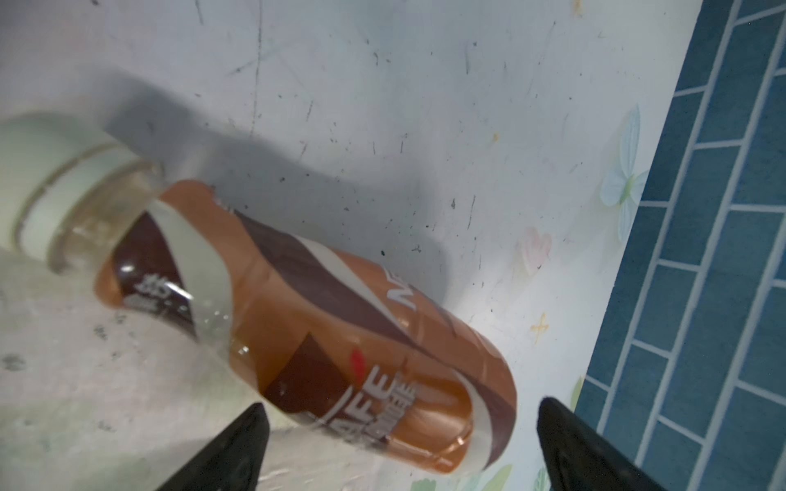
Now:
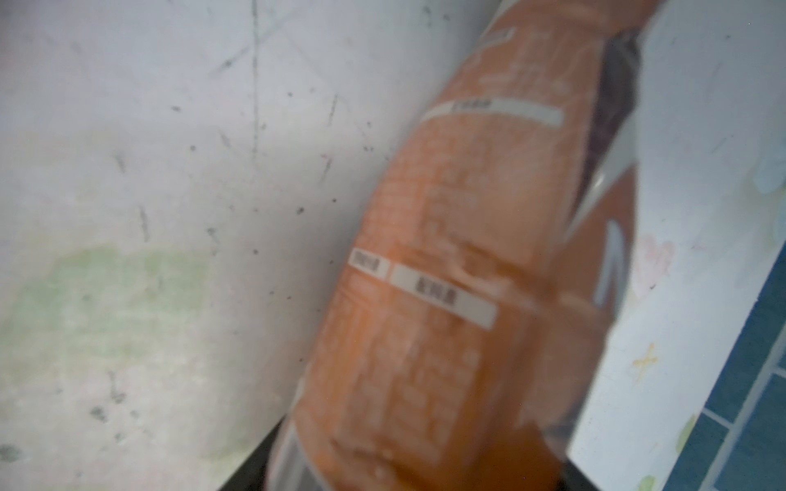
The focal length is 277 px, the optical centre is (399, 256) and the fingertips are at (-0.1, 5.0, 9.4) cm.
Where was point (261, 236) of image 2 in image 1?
[251, 195]
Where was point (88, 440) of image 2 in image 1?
[88, 356]
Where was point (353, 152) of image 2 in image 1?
[323, 141]
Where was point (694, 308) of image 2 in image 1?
[570, 288]
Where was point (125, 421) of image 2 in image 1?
[123, 340]
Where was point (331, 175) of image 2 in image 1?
[306, 156]
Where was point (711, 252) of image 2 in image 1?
[577, 245]
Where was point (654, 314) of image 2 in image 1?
[543, 289]
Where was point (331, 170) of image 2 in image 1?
[306, 152]
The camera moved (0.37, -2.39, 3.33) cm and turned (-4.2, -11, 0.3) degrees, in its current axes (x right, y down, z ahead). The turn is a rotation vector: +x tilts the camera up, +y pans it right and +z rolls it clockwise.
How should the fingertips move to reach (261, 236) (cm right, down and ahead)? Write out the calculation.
In image 1: (251, 195)
Lens distortion: small
Corrected for the turn = (251, 195) rotated by (4.2, 11, -0.3) degrees = (311, 180)
Disparity in y = 180 − 236 = -56 px
Pixels from centre = 180 − 256 = -76 px
Depth = (focal length × move down − pixels from centre × move ahead) / disparity = (277 × (-2.39) − (-76) × 3.33) / (-56) = (-662.03 − (-253.08)) / (-56) = -408.95 / (-56) = 7.3 cm
Right of the camera = (x − centre x) × depth / focal length = (261 − 399) × 7.3 / 277 = -3.6 cm
Down from the camera = (y − centre y) × depth / focal length = (236 − 256) × 7.3 / 277 = -0.5 cm
From the fingertips = (right, down, depth) − fingertips = (-3.6, -0.5, 7.3) − (-0.1, 5.0, 9.4) = (-3.5, -5.5, -2.1) cm
Between the fingers? no
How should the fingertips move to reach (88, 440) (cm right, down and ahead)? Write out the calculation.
In image 1: (88, 356)
Lens distortion: small
Corrected for the turn = (88, 356) rotated by (4.2, 11, -0.3) degrees = (193, 321)
Disparity in y = 321 − 440 = -119 px
Pixels from centre = 321 − 256 = 65 px
Depth = (focal length × move down − pixels from centre × move ahead) / disparity = (277 × (-2.39) − 65 × 3.33) / (-119) = (-662.03 − 216.45) / (-119) = -878.48 / (-119) = 7.4 cm
Right of the camera ≈ -8.4 cm
Down from the camera ≈ 4.6 cm
From the fingertips = (right, down, depth) − fingertips = (-8.4, 4.6, 7.4) − (-0.1, 5.0, 9.4) = (-8.3, -0.4, -2.0) cm
Between the fingers? no
